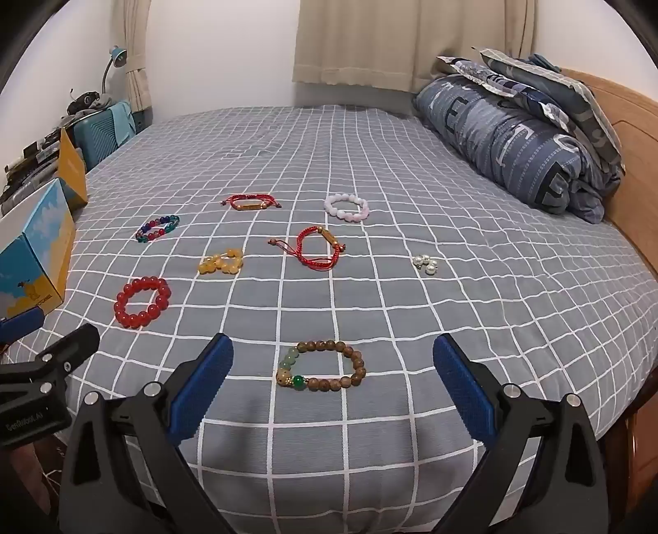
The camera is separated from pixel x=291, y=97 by 102.3 centimetres.
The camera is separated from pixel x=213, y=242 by 29.2 centimetres.
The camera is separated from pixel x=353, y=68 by 83.2 centimetres.
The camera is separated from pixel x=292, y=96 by 101.9 centimetres.
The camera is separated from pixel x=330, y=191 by 43.5 centimetres.
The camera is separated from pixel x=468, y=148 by 69.6 centimetres.
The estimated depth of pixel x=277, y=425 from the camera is 14.4 centimetres.
